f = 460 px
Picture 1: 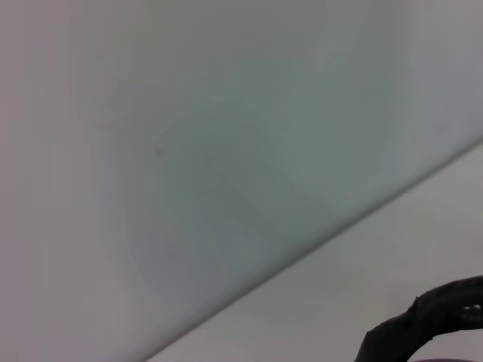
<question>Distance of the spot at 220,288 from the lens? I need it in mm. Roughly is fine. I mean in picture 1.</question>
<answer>about 394 mm</answer>
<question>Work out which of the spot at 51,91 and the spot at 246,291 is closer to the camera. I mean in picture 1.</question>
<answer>the spot at 51,91</answer>
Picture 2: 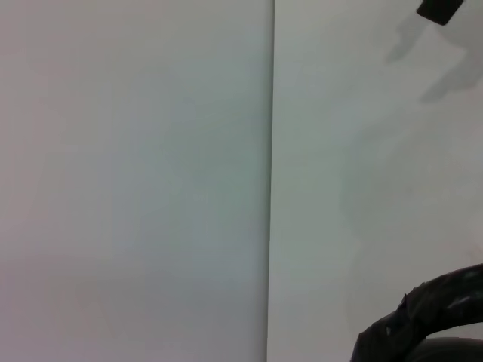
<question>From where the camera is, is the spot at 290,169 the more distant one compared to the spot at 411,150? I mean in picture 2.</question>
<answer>yes</answer>
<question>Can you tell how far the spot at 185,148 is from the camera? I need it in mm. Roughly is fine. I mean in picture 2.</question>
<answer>about 408 mm</answer>
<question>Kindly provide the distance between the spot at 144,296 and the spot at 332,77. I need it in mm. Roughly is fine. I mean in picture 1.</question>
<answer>about 219 mm</answer>
